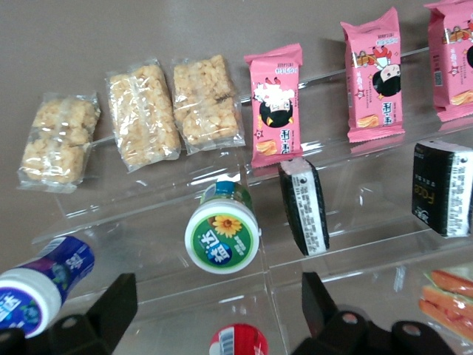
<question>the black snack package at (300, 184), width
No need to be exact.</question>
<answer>3 centimeters</answer>
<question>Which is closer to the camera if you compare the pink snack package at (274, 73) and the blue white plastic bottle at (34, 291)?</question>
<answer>the blue white plastic bottle</answer>
